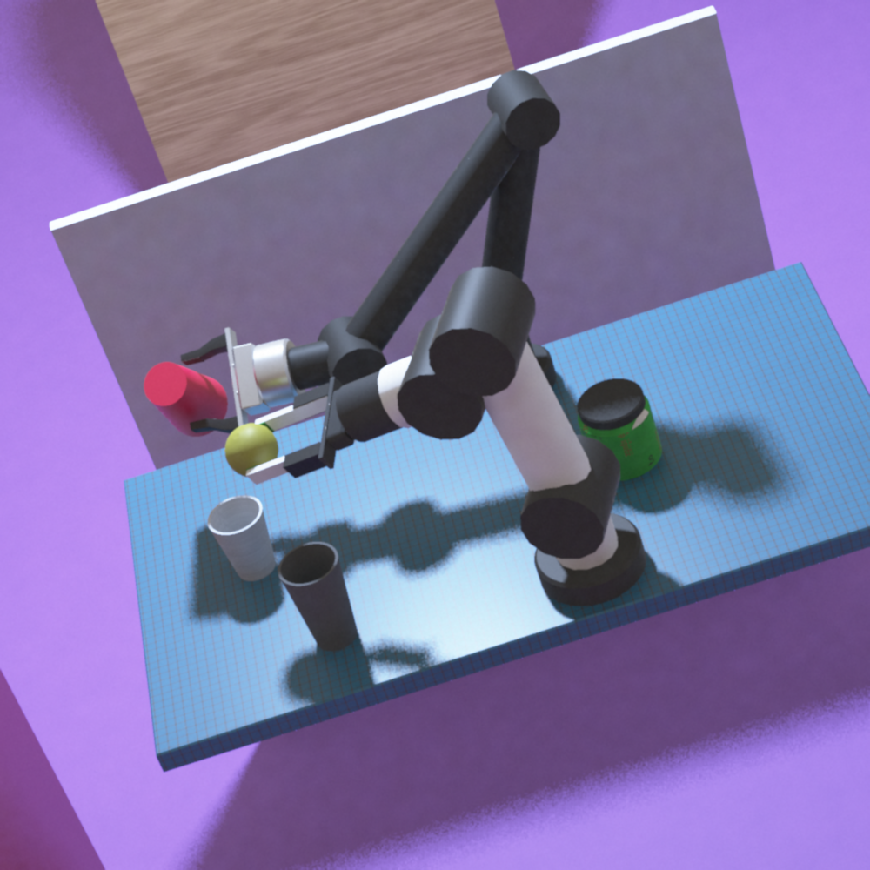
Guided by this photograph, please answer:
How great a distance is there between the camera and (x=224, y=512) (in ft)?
10.09

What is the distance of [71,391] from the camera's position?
4861mm

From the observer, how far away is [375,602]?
2996 millimetres

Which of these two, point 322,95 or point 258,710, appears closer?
point 258,710

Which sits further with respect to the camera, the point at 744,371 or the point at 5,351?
the point at 5,351

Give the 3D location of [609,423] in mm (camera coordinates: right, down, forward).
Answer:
(199, -13, 2984)

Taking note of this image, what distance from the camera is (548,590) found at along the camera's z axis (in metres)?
2.91

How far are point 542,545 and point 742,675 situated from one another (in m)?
1.07

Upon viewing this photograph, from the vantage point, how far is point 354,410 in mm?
2832

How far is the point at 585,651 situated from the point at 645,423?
103.6 cm

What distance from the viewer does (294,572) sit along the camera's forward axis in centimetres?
293.2

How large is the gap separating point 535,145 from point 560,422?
37.8 centimetres

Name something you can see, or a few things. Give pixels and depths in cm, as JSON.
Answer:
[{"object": "jar", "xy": [621, 424], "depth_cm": 298.7}]

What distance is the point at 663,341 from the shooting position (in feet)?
10.57

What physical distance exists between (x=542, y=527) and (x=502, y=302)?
0.907ft

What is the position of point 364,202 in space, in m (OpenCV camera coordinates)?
(-0.094, -0.310, 3.486)

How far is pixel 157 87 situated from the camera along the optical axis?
15.696 feet

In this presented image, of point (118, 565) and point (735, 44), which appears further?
point (735, 44)
